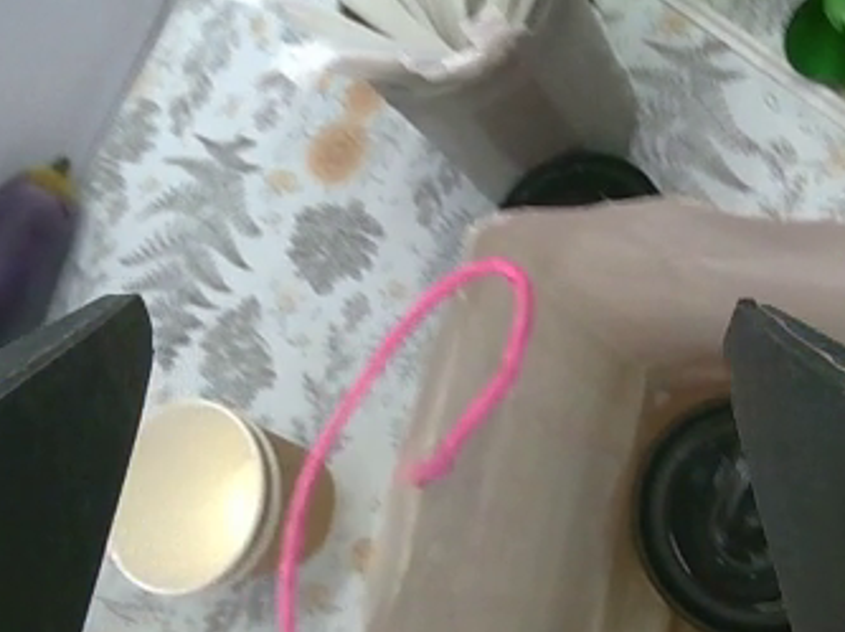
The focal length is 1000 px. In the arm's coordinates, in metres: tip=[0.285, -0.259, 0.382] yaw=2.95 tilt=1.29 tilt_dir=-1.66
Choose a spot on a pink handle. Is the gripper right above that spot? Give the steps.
Pink handle: pixel (419, 473)
Where the gripper would land: (681, 497)
Offset right in the image: about -0.047 m
Offset up in the image: about -0.006 m, ignoring height (the point only appears above the landing spot because of the viewpoint)
Image right, in the arm's axes = (cos(yaw), sin(yaw)) = (cos(2.95), sin(2.95)) = (-0.982, 0.190)
Image up, in the arm's axes = (-sin(yaw), cos(yaw)) = (-0.190, -0.982)
Move = offset right * image right + offset up * image up = -0.047 * (-0.982, 0.190) + (-0.006) * (-0.190, -0.982) = (0.047, -0.003) m
Goal = tip + move = (0.285, -0.259) + (0.047, -0.003) = (0.332, -0.262) m
Distance to move = sqrt(0.047^2 + (-0.003)^2) = 0.047 m
Lined up (within 0.02 m)? 0.047 >= 0.02, so no
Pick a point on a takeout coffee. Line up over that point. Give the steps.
Takeout coffee: pixel (209, 480)
Where the gripper would land: (681, 497)
Offset right in the image: about -0.216 m
Offset up in the image: about 0.017 m
Image right, in the arm's axes = (cos(yaw), sin(yaw)) = (cos(2.95), sin(2.95)) = (-0.982, 0.190)
Image up, in the arm's axes = (-sin(yaw), cos(yaw)) = (-0.190, -0.982)
Move = offset right * image right + offset up * image up = -0.216 * (-0.982, 0.190) + 0.017 * (-0.190, -0.982) = (0.209, -0.058) m
Goal = tip + move = (0.285, -0.259) + (0.209, -0.058) = (0.494, -0.317) m
Distance to move = sqrt(0.209^2 + (-0.058)^2) = 0.217 m
Lined up to begin with (within 0.02 m)? 0.217 >= 0.02, so no
